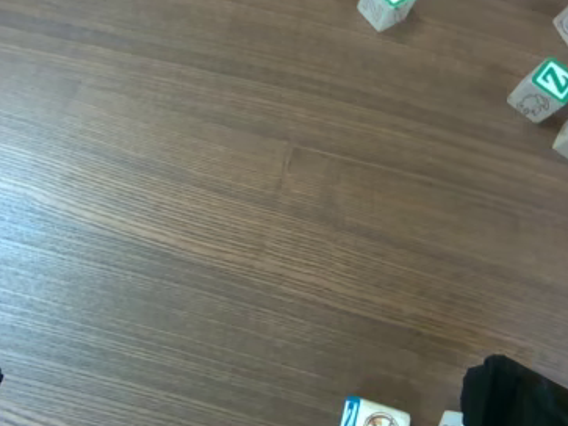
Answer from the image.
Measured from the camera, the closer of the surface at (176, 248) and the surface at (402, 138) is the surface at (176, 248).
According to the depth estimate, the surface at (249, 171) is 36 cm from the camera.
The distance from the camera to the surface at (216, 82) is 38 cm.
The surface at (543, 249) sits 38 cm from the camera.
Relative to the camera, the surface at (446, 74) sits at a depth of 41 cm.
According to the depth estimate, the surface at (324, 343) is 33 cm from the camera.
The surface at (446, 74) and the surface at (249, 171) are 18 cm apart.
